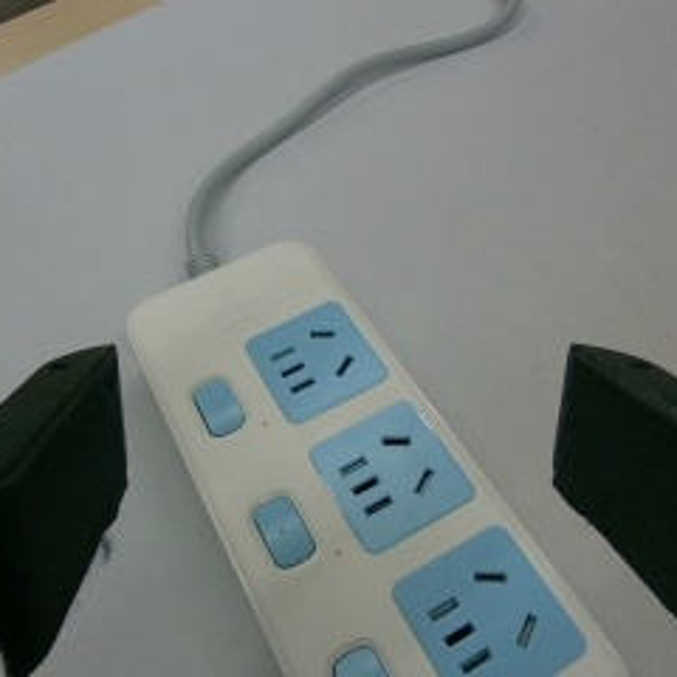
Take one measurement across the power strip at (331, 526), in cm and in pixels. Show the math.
Real size ~ 7.0 cm
Edges: (248, 589), (454, 436)
Size in the image = sqrt((454 - 248)**2 + (589 - 436)**2) = 257 px
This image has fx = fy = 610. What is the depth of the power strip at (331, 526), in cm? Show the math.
Depth = focal length * real size / size in the image = 610 * 7.0 / 257 = 16.6 cm
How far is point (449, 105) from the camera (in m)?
0.308
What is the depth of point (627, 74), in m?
0.316
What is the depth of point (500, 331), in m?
0.229
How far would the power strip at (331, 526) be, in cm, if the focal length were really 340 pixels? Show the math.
Depth = focal length * real size / size in the image = 340 * 7.0 / 257 = 9.3 cm
